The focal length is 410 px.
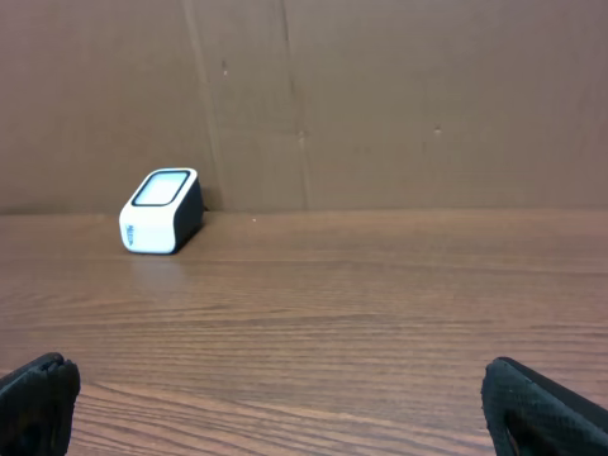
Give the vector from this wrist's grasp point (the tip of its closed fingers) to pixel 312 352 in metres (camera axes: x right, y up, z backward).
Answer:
(0.011, -0.077, -0.272)

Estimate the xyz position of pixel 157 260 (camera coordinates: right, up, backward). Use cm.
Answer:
(-20.3, -4.5, -56.1)

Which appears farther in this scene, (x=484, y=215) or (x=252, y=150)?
(x=252, y=150)

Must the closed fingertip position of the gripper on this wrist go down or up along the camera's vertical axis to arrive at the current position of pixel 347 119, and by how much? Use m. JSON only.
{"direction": "up", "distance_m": 0.189}

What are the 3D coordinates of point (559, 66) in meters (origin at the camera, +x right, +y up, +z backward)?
(0.307, 0.195, -0.502)

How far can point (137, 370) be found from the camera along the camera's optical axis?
14.52 inches

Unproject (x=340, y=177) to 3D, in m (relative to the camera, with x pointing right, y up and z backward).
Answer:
(0.054, 0.076, -0.631)

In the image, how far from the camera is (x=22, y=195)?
822 millimetres

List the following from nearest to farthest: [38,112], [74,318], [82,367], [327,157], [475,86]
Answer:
[82,367] < [74,318] < [475,86] < [327,157] < [38,112]

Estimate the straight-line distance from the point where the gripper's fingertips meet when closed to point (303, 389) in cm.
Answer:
25.4

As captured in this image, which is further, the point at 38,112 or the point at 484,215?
the point at 38,112

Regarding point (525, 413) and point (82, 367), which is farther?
point (82, 367)

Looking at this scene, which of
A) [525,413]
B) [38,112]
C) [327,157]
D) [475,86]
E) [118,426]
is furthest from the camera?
[38,112]

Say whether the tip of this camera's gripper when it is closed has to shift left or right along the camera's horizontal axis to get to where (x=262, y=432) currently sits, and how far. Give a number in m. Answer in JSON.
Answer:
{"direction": "left", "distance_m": 0.026}

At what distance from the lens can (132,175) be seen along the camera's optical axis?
28.47 inches

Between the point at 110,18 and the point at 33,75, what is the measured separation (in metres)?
0.200

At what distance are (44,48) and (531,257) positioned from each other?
2.567 feet

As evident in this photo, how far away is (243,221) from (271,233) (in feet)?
0.250

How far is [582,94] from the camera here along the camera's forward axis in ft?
1.672

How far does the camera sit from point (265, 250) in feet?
1.817

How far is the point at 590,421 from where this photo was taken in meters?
0.066

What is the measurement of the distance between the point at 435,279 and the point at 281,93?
1.106 feet

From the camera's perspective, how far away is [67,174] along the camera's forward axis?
2.501 feet

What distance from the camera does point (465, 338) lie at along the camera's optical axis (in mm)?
365

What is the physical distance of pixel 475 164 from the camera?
0.575 m

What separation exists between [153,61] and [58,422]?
24.98 inches

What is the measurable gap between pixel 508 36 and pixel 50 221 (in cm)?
80.4
